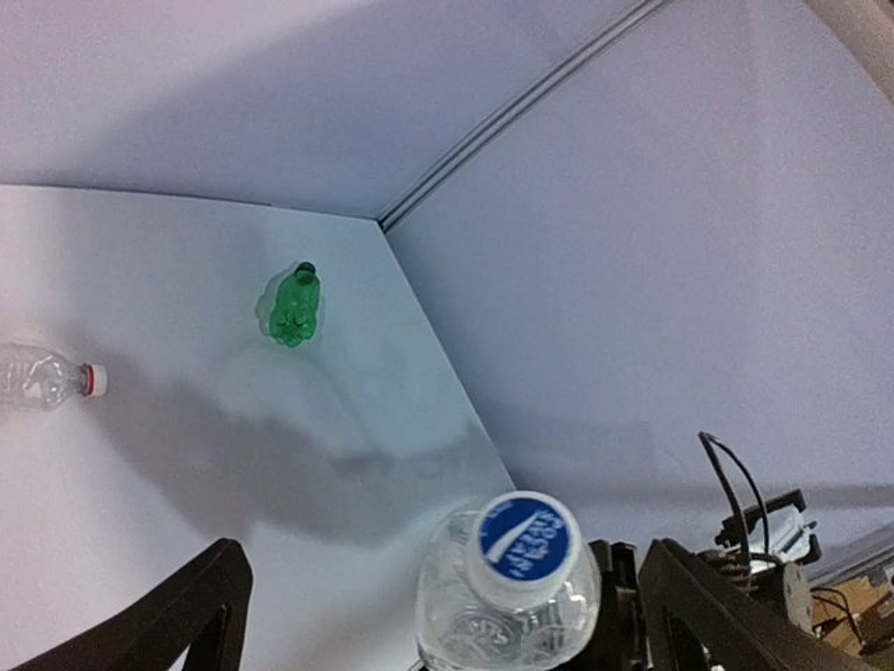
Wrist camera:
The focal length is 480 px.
**From the wrist camera's view, if the gripper slides left, is it moving toward or away from the small white cap at (98, 376)?
A: away from
B: toward**
B

**After a quarter turn to the left, which edge would the labelled bottle at (38, 378) be closer to, the top or bottom?
A: top
B: bottom**
B

